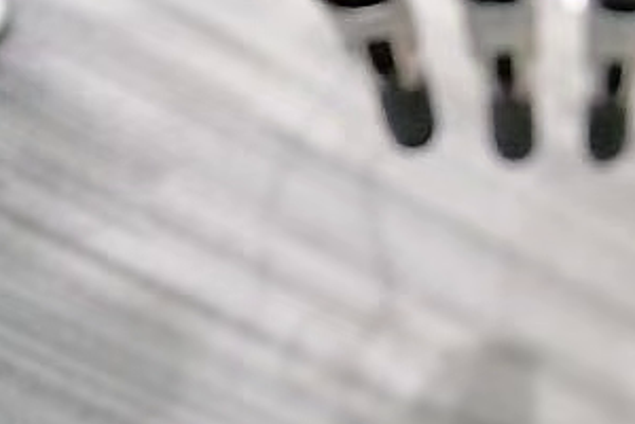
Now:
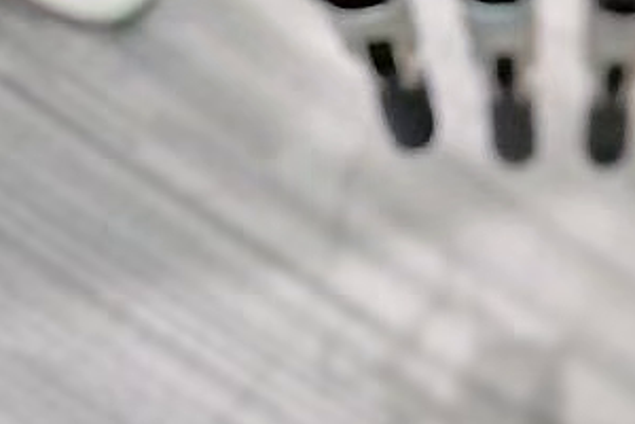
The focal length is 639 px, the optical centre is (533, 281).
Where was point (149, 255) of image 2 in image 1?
[28, 302]
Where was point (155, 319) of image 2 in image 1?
[43, 369]
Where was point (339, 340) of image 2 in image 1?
[249, 368]
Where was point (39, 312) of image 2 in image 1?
out of view
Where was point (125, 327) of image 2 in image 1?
[10, 382]
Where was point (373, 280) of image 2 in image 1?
[280, 303]
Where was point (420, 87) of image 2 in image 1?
on the gripper
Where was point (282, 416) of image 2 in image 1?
out of view
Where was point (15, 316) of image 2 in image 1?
out of view
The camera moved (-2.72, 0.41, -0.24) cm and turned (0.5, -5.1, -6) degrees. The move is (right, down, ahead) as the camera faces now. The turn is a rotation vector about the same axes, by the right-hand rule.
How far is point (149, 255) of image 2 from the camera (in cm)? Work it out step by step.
Match in image 1: (28, 302)
Lens distortion: small
Corrected for the turn = (28, 302) rotated by (-0.5, 5.1, 6) degrees = (115, 259)
Disparity in x = 115 - 149 = -34 px
Pixels from centre = 115 - 533 = -418 px
Depth = (focal length * move right - pixels from centre * move ahead) / disparity = (639 * (-2.72) - (-418) * (-0.24)) / (-34) = (-1738.08 - 100.32) / (-34) = -1838.4 / (-34) = 54.1 cm
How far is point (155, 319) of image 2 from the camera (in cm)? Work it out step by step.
Match in image 1: (43, 369)
Lens distortion: small
Corrected for the turn = (43, 369) rotated by (-0.5, 5.1, 6) degrees = (121, 323)
Disparity in x = 121 - 155 = -34 px
Pixels from centre = 121 - 533 = -412 px
Depth = (focal length * move right - pixels from centre * move ahead) / disparity = (639 * (-2.72) - (-412) * (-0.24)) / (-34) = (-1738.08 - 98.88) / (-34) = -1836.96 / (-34) = 54.0 cm
